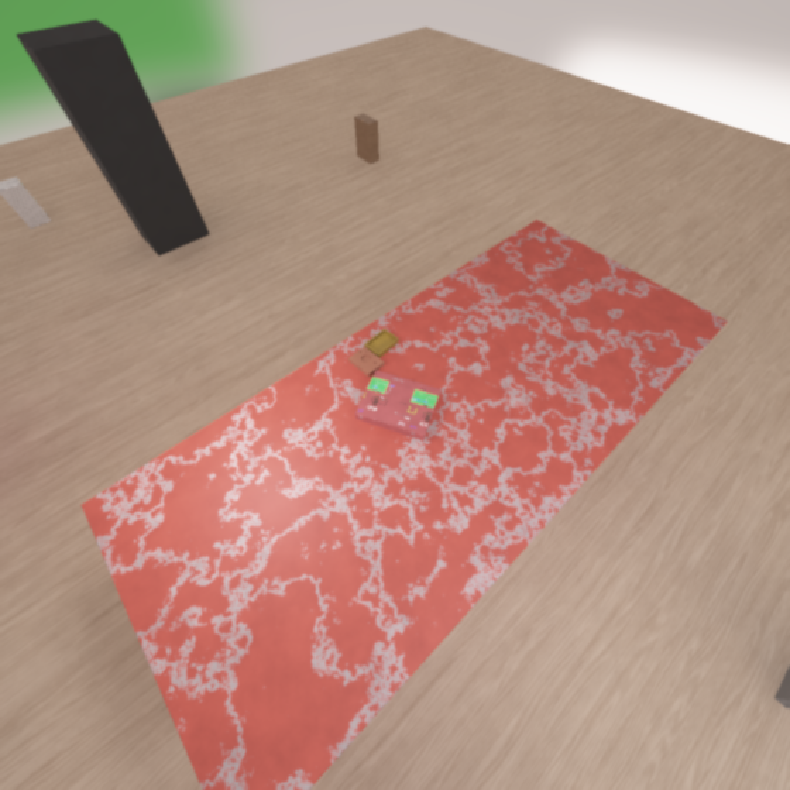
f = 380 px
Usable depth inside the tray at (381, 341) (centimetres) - 1.4 centimeters
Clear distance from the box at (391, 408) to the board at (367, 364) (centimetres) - 1.4 centimeters
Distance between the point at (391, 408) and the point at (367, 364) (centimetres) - 17.9 centimeters
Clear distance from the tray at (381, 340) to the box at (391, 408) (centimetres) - 6.8 centimeters
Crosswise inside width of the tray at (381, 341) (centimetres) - 5.4 centimeters
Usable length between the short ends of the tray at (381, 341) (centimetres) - 8.0 centimeters
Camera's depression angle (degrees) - 57 deg
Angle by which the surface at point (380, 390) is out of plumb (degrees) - 90 deg
